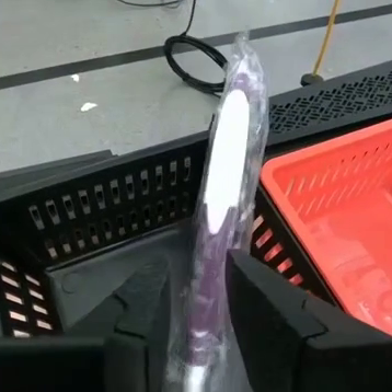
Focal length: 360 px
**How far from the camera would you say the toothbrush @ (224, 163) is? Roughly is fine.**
14 centimeters

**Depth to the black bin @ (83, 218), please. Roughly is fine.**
15 centimeters

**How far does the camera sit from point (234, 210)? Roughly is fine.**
14 centimeters

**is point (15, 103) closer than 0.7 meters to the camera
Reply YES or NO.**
NO

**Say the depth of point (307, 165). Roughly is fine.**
16 centimeters

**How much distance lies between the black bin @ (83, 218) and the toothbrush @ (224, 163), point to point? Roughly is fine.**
6 centimeters

